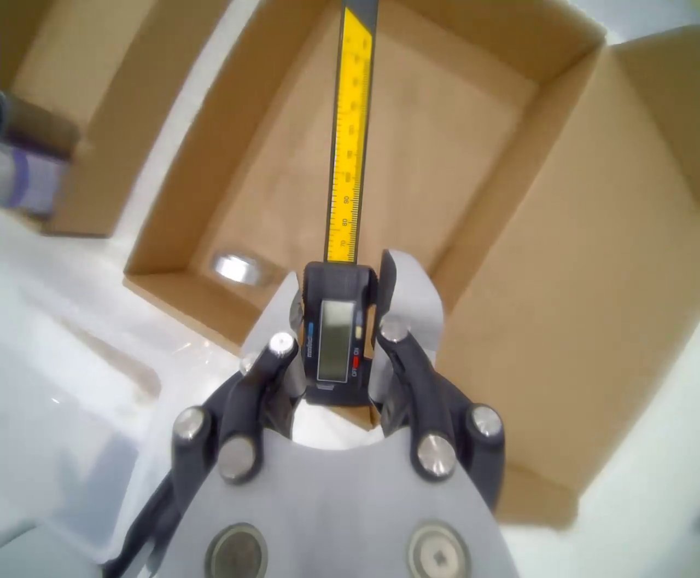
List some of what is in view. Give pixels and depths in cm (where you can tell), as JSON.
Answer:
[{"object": "digital caliper", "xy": [334, 350], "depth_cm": 11.5}, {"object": "metal ring", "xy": [236, 268]}]

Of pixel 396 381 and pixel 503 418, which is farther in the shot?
pixel 503 418

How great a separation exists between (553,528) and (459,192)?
1.023 feet

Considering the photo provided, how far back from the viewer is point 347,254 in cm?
11.8

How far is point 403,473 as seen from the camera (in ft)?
0.18

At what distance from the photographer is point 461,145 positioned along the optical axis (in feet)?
0.73

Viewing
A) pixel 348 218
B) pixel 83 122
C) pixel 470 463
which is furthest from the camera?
pixel 83 122

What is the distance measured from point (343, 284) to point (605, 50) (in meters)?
0.24

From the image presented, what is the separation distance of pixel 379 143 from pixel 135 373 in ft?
1.06

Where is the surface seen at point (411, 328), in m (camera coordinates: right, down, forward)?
(0.024, 0.017, 0.092)

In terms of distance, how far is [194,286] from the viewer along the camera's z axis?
0.749ft

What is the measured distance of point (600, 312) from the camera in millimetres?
201

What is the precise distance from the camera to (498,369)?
0.19 m

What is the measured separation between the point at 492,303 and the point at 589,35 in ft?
0.65

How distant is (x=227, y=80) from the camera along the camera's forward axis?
175 millimetres

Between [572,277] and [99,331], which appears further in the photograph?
[99,331]

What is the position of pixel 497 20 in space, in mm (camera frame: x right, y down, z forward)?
(121, -200, 184)

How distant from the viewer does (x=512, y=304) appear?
0.18 metres
